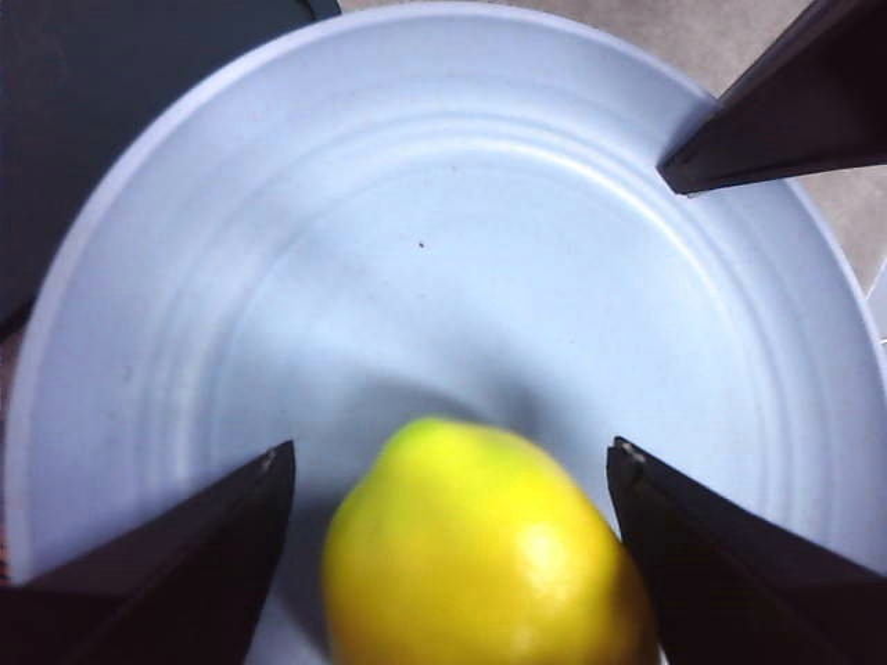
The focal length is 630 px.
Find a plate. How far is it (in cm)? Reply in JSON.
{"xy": [458, 209], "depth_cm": 16.9}
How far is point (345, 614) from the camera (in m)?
0.102
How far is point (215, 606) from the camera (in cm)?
9.6
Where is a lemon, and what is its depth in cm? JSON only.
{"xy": [484, 553], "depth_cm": 9.5}
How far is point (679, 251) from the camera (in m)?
0.185
